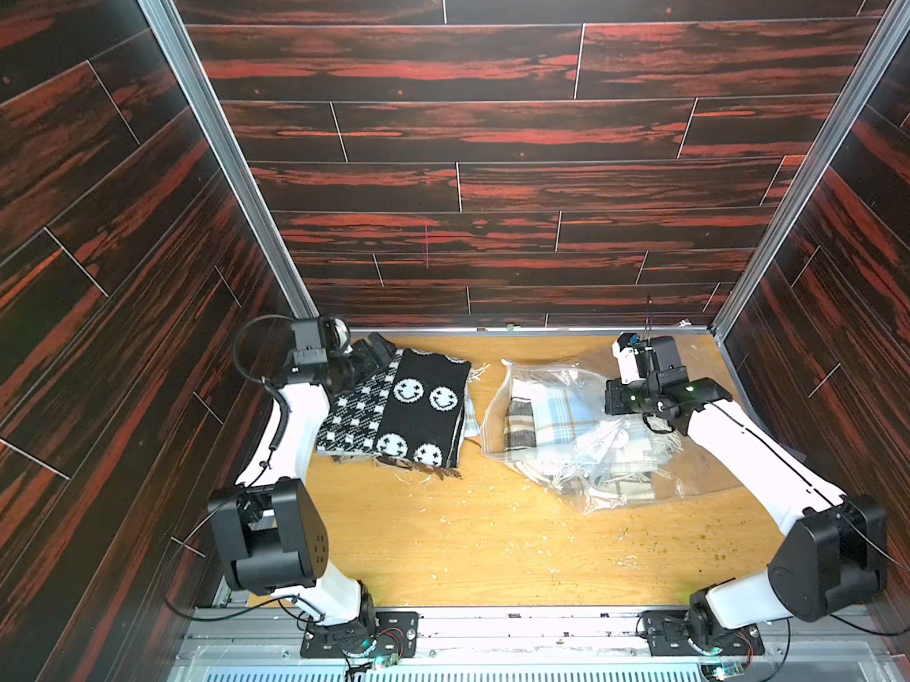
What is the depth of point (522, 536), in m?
0.873
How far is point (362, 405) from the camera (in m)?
0.924
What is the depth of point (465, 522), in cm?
88.7
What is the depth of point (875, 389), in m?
0.743
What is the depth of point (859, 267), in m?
0.773
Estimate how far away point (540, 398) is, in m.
1.023
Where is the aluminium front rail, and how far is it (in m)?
(838, 640), 0.748 m
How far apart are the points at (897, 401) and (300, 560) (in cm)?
92.5
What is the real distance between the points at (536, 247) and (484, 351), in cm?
32.6
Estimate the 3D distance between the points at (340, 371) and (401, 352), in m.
0.337
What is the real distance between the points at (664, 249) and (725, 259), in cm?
17.7
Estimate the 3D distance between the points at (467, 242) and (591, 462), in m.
0.580
